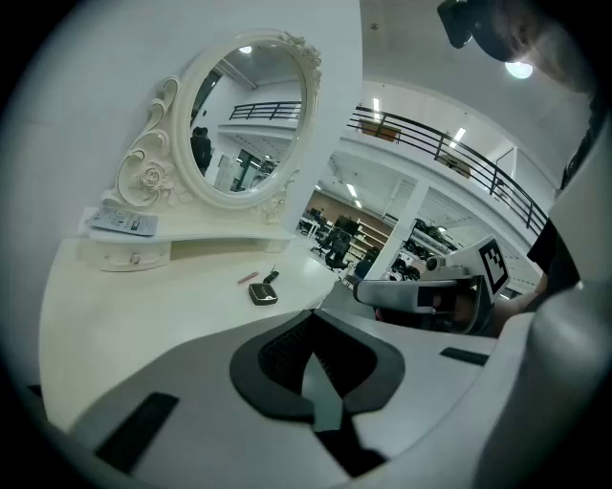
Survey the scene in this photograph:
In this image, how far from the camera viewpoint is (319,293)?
0.524 m

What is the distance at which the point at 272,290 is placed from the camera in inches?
15.07

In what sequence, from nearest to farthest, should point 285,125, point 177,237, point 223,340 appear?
1. point 223,340
2. point 177,237
3. point 285,125

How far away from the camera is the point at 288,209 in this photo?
0.804m

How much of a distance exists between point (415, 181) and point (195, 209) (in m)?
3.175

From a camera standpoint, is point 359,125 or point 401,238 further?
point 359,125

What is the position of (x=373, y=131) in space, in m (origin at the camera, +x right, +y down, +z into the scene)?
(1.403, -2.393, 2.484)

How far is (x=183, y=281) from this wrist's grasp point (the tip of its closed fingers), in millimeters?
337

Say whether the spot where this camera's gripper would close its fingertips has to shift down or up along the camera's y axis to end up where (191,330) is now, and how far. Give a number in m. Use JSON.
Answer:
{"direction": "down", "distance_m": 0.099}

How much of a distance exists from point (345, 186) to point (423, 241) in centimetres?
294.8

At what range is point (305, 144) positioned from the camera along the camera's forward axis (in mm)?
613

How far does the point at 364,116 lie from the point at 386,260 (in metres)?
3.137

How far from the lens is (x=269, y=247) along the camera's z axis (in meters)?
0.632

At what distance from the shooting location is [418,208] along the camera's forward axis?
6.932 ft

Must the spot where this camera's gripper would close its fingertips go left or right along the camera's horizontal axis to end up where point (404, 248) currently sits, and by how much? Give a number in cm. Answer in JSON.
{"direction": "right", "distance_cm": 173.8}

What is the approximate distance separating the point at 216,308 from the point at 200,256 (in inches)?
8.17

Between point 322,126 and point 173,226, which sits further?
point 322,126

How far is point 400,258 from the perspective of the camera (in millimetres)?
2481

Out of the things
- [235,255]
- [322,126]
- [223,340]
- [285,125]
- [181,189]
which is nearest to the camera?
[223,340]

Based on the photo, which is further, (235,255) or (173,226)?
(235,255)

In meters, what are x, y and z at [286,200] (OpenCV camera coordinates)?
(-0.112, -0.224, 0.734)

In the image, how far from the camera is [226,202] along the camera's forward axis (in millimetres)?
449

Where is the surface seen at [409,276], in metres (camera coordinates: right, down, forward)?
(1.902, 0.632, 2.339)

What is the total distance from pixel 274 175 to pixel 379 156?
8.779 ft

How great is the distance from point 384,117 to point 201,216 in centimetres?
377.8

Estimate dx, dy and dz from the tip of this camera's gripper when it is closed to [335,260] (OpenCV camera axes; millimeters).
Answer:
(618, 348, 3144)

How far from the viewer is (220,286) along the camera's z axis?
0.323 m
